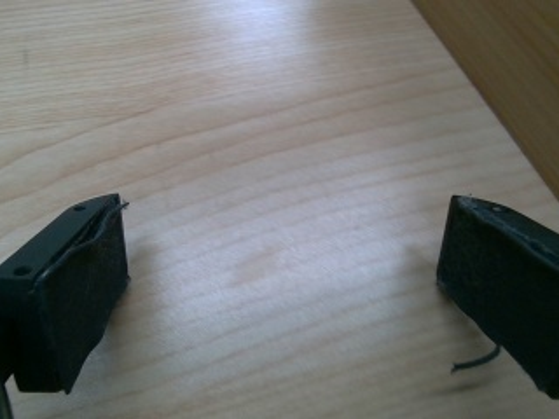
**i need the depth for the spot at <488, 304>
(Unit: millimeters) Return JSON.**
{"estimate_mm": 79}

**Give me the depth of the spot at <360, 222>. (Unit: millimeters) Return JSON.**
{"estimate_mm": 109}

**the depth at the spot at <166, 252>? (Unit: millimeters) Return JSON.**
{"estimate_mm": 101}

**need distance the spot at <514, 348> to the spot at <360, 222>
(Unit: millimeters) Return JSON.**
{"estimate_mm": 47}

**Which of these is closer to the viewer: the spot at <117, 191> or the spot at <514, 348>? Return JSON.**
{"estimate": "spot at <514, 348>"}

**which of the spot at <128, 274> and the spot at <535, 316> does the camera see from farther away
Return JSON.**
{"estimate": "spot at <128, 274>"}

**Distance of the spot at <535, 316> relative to the spot at <166, 252>? (Unit: millimeters) Return JSON.**
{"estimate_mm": 81}

